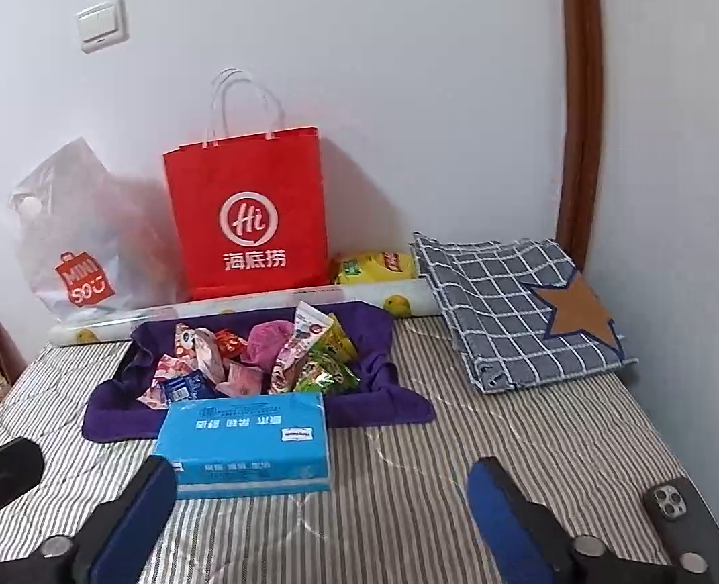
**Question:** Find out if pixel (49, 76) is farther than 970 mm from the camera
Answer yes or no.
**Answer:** no

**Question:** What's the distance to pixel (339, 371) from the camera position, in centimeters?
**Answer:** The camera is 45.1 cm from pixel (339, 371).

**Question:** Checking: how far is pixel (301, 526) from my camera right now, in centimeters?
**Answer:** Close to 30.4 cm.

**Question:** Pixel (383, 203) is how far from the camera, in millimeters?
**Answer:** 709 mm.

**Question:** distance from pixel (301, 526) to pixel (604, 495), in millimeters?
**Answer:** The distance is about 293 mm.

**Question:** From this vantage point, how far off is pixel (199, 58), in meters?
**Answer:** Roughly 0.549 m.

